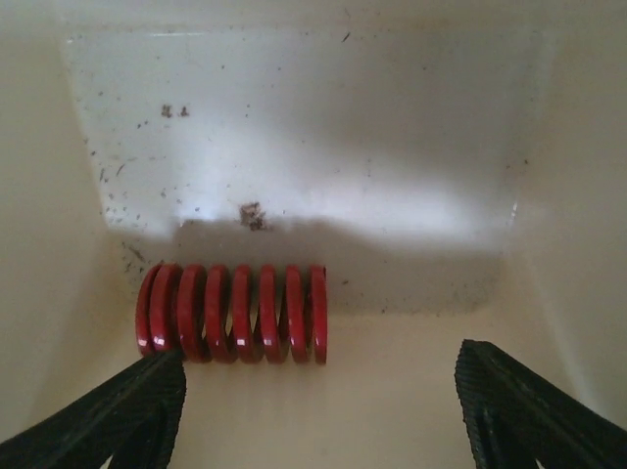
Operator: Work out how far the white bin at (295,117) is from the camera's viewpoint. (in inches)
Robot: approx. 4.2in
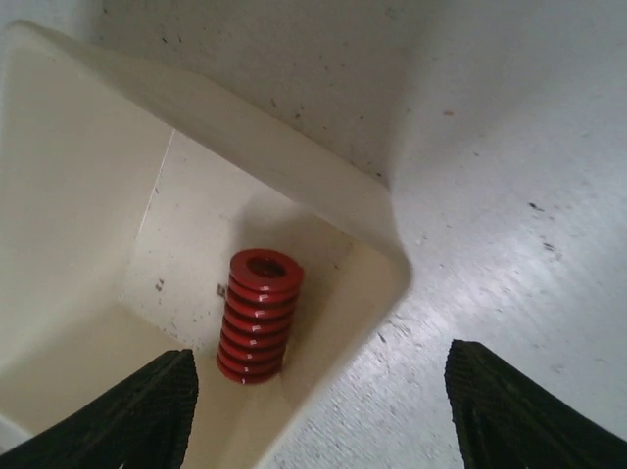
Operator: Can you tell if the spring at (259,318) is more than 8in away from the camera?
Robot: no
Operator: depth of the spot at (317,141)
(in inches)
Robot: approx. 5.9in
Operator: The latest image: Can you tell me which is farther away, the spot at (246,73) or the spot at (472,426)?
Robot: the spot at (246,73)
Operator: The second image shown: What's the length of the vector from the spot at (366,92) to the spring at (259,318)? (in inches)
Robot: approx. 3.7in
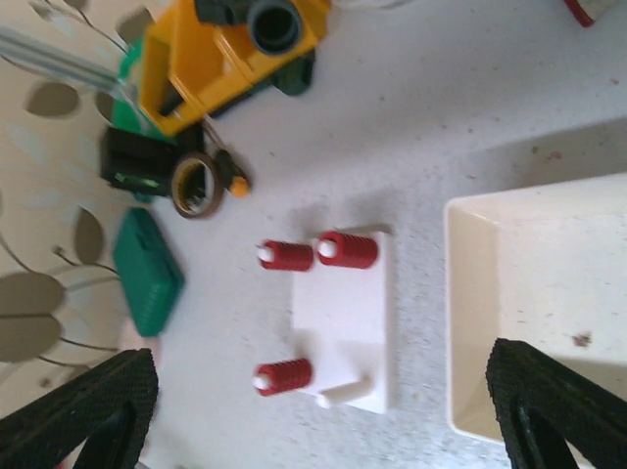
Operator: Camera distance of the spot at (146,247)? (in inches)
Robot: approx. 25.1in
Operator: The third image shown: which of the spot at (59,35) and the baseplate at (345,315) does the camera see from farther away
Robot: the spot at (59,35)
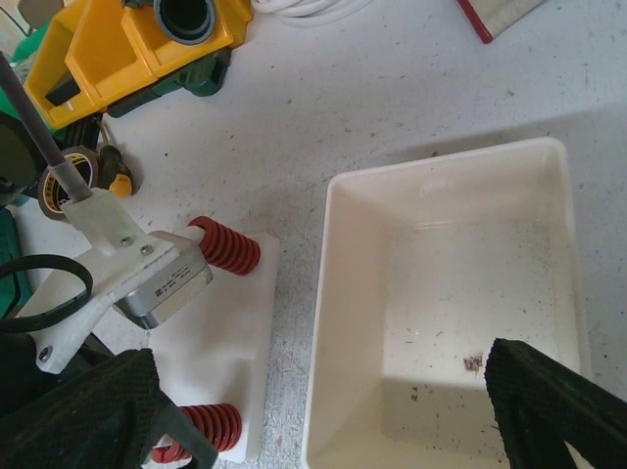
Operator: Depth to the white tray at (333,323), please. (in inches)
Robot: approx. 7.6in
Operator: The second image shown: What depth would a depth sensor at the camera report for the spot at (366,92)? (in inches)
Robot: approx. 5.5in
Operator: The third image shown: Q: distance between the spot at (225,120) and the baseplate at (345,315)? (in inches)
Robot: approx. 14.5in
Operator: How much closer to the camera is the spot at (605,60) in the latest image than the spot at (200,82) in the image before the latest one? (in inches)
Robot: 13.2in
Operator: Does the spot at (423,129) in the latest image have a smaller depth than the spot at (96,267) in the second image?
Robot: no
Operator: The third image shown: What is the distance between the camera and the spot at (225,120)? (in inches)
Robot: approx. 22.9in
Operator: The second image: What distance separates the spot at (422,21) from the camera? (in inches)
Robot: approx. 5.0in
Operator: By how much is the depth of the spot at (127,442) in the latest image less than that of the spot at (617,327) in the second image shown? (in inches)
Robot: 2.4in
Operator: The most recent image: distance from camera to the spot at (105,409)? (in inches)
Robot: approx. 2.9in
